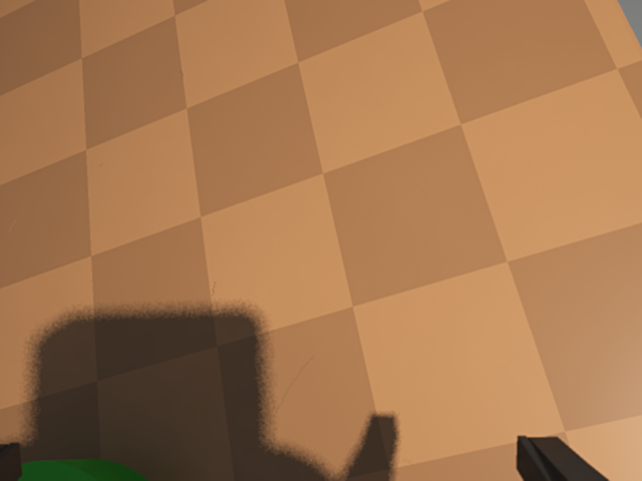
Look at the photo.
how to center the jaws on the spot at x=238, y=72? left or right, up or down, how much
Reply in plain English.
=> To center the spot at x=238, y=72 on the tool axis, the gripper moves 2.7 cm left and 8.1 cm up.
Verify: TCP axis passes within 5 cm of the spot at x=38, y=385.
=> no
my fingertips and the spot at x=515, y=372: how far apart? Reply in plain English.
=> The straight-line distance between the gripper tips and the spot at x=515, y=372 is 10.4 cm.
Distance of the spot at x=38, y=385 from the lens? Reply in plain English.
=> The spot at x=38, y=385 appears at a camera distance of 23.5 cm.
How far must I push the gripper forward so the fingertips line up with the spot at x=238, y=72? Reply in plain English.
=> The fingertips would come level with the spot at x=238, y=72 after a forward move of 16.7 cm.
